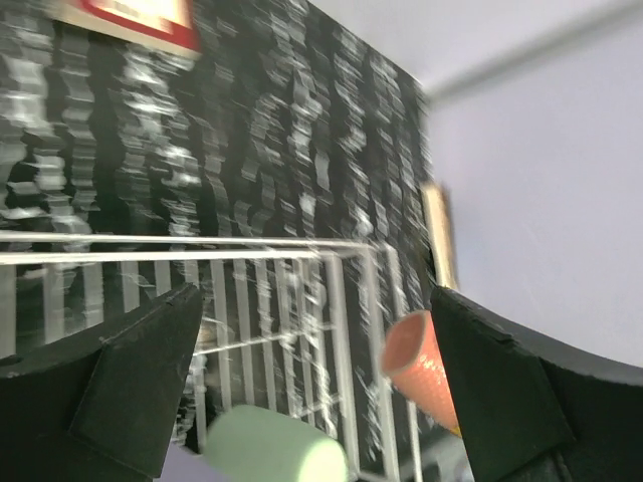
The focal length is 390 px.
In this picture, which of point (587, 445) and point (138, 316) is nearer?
point (587, 445)

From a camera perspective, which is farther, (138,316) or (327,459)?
(327,459)

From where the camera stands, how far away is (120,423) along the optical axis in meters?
0.089

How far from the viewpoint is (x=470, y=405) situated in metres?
0.112

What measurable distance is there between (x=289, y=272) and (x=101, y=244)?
218mm

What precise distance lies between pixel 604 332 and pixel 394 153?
0.497m

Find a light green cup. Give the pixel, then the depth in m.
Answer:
(276, 447), 0.286 m

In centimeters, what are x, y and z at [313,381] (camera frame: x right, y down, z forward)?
(-1.1, 17.1, 49.1)

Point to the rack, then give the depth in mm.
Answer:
(332, 301), 539 mm

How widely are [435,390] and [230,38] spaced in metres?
0.463

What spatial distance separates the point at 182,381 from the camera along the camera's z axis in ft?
0.422

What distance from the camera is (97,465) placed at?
81 mm

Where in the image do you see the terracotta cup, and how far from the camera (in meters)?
(422, 367), 0.257 meters

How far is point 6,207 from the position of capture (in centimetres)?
29.3

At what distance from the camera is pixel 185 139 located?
0.416 m

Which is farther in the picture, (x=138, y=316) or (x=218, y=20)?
(x=218, y=20)

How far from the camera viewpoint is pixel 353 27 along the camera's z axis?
27.19 inches

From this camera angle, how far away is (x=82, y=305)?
319 millimetres

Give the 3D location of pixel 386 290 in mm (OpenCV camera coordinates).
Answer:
(103, 75, 640)

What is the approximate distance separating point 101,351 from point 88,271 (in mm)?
286
